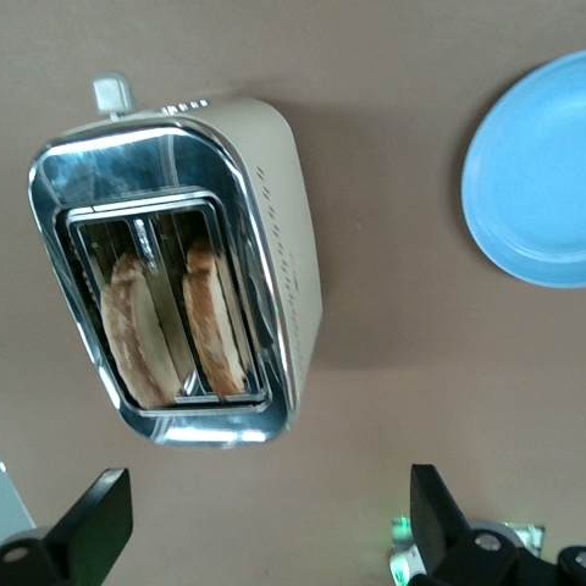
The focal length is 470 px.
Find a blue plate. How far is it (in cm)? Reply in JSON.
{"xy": [578, 165], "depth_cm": 40.5}
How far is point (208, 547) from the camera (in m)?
0.73
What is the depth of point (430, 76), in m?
0.40
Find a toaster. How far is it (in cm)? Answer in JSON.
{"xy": [144, 186], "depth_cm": 28.6}
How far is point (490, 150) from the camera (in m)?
0.41
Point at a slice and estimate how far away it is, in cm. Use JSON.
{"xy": [133, 332], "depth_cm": 29.0}
